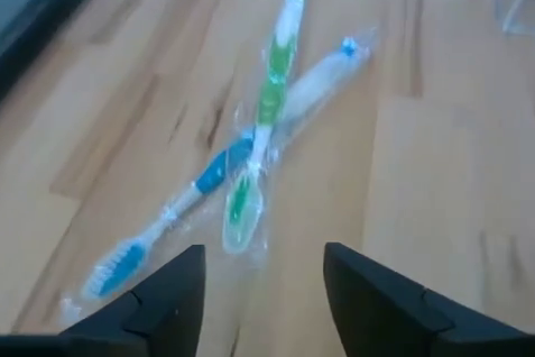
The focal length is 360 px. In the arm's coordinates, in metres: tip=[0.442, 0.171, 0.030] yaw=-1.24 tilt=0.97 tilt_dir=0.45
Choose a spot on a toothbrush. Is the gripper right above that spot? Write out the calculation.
Toothbrush: pixel (245, 199)
Where the gripper would land: (279, 295)
Error right in the image ≈ -0.008 m
Error up in the image ≈ 0.028 m
Image right, in the arm's axes = (cos(yaw), sin(yaw)) = (cos(-1.24), sin(-1.24)) = (0.325, -0.946)
Image up, in the arm's axes = (-sin(yaw), cos(yaw)) = (0.946, 0.325)
Move = error right * image right + error up * image up = -0.008 * (0.325, -0.946) + 0.028 * (0.946, 0.325) = (0.024, 0.017) m
Target = tip + move = (0.442, 0.171) + (0.024, 0.017) = (0.466, 0.188) m
Length of the move = sqrt(0.024^2 + 0.017^2) = 0.029 m
Lined up (within 0.02 m)? 0.029 >= 0.02, so no
